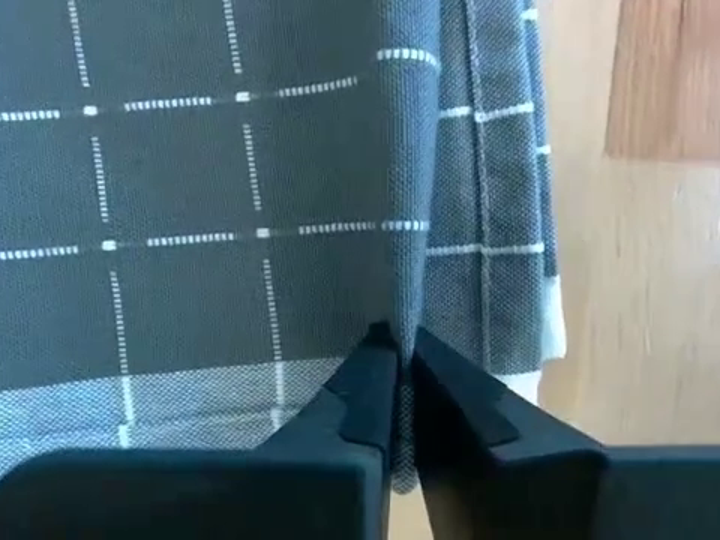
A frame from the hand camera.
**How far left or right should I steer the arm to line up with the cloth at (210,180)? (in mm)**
46 millimeters to the left

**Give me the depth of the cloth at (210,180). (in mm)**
110 millimeters

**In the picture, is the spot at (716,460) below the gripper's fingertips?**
yes

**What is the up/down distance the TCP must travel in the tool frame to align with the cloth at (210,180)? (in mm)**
36 millimeters up

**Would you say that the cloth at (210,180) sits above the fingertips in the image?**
yes

